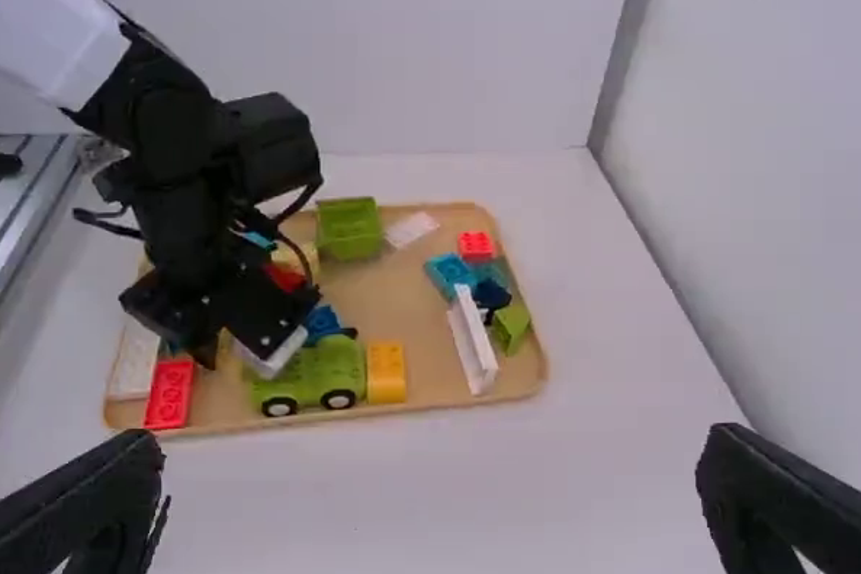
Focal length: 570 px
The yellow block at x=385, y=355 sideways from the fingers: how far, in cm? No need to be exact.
Left: 4 centimetres.

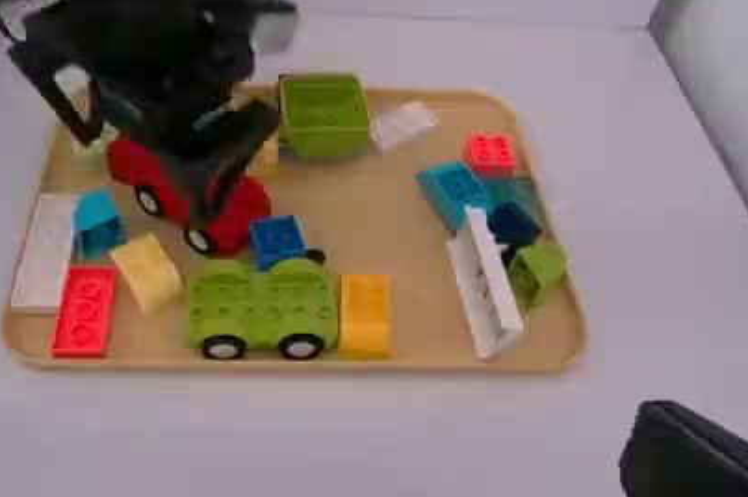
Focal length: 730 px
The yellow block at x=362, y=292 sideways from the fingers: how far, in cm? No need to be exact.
Right: 5 centimetres.

